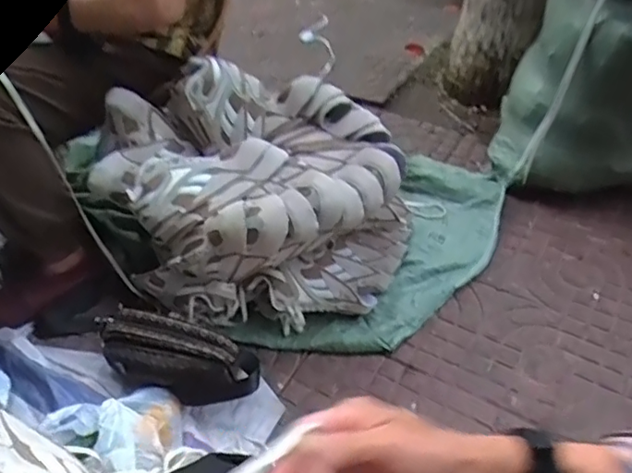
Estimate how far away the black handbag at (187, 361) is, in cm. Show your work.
Opposite edges: (94, 321), (259, 384)
Physical span ≈ 28.6 cm
Apparent span = √((259 - 94)² + (384 - 321)²) = 177 px
Focal length ≈ 570 px
Distance from the camera = focal length × physical span / apparent span = 570 × 28.6 / 177 = 92.1 cm
